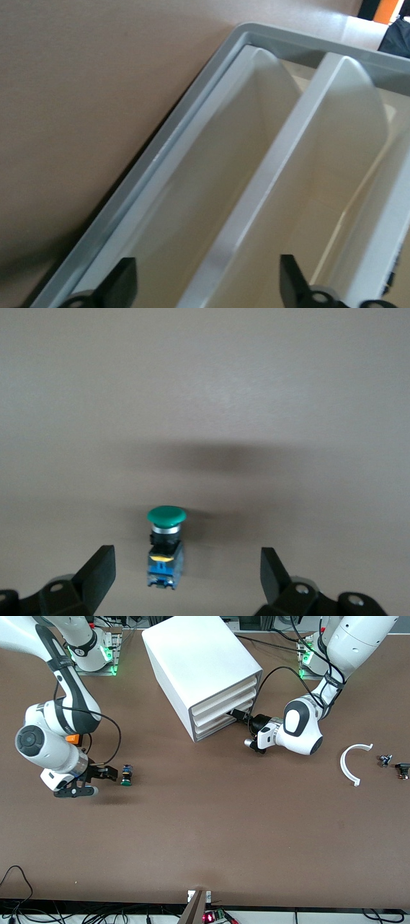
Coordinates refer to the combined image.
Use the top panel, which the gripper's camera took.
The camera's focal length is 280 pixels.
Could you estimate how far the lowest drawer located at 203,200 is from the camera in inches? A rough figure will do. It's 9 inches away.
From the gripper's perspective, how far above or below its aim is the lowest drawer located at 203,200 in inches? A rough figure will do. Around 1 inch up, I think.
